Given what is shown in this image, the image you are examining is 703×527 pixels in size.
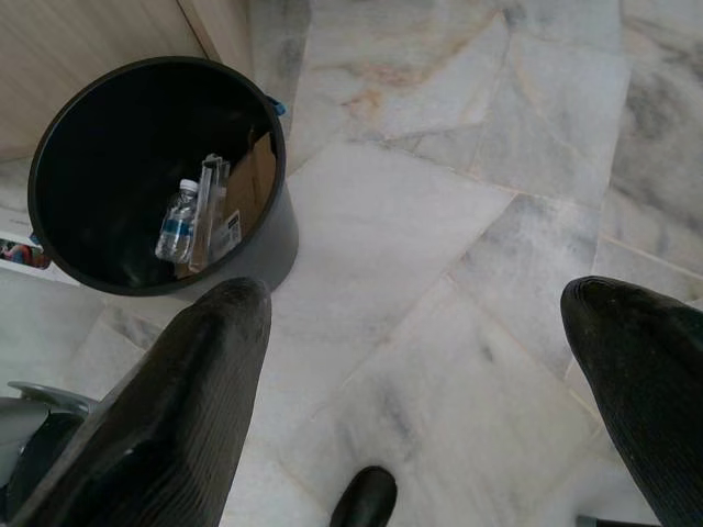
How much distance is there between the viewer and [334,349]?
0.68 m

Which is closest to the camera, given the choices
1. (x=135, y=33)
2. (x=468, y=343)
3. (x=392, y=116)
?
(x=135, y=33)

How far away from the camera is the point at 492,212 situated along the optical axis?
72.9cm

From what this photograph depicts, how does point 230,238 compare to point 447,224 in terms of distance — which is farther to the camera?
point 447,224

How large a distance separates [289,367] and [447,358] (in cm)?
24.1

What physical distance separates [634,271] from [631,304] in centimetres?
72.9

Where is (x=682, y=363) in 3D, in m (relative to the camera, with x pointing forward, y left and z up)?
(0.063, -0.048, -0.015)

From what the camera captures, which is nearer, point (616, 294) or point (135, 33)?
point (616, 294)

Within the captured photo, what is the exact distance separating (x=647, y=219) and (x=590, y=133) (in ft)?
0.56

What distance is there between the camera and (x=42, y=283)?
29.56 inches

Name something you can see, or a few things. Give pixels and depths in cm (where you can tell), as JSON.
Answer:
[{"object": "small water bottle", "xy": [177, 220]}, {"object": "bin", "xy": [66, 132], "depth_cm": 51.8}]

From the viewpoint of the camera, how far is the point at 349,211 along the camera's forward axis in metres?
0.74

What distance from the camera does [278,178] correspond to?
1.515 feet

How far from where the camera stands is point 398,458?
63.5 cm

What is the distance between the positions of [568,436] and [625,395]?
25.66 inches

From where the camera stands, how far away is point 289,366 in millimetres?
681

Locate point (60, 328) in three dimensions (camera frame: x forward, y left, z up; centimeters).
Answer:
(72.8, 47.7, -11.1)

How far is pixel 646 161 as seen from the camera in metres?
0.74
